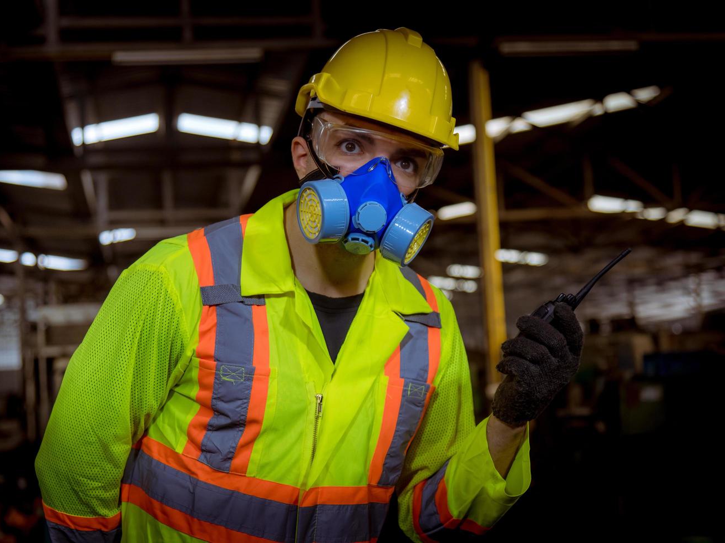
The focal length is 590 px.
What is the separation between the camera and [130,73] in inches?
321

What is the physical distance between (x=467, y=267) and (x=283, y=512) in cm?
2043

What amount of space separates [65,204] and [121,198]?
120 centimetres

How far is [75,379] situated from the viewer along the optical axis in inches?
57.3

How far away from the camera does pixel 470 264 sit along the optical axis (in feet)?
66.8

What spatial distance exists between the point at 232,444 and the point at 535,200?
39.9ft

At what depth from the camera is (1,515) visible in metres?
5.35

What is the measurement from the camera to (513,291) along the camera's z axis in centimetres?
2936

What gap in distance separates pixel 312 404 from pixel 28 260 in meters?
18.4

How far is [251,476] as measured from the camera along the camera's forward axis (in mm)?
1520

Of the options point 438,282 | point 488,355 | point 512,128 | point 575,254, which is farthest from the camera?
point 438,282

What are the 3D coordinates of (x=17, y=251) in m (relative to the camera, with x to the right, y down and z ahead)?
(-6.91, -0.39, 11.64)

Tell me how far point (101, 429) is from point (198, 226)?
37.8ft

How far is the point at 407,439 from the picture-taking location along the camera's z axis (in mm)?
1714

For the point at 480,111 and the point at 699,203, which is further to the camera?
the point at 699,203

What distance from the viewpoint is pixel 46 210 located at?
12.4 m

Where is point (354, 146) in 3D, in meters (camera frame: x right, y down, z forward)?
(-0.02, -0.37, 1.73)

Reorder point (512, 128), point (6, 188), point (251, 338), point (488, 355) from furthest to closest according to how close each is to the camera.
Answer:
point (6, 188)
point (512, 128)
point (488, 355)
point (251, 338)

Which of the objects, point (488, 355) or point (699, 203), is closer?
point (488, 355)

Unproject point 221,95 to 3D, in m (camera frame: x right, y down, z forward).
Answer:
(-2.16, -2.70, 8.96)

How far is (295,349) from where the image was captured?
1590 mm

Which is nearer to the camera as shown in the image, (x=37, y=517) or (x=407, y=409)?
(x=407, y=409)

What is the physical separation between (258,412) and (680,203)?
11866mm
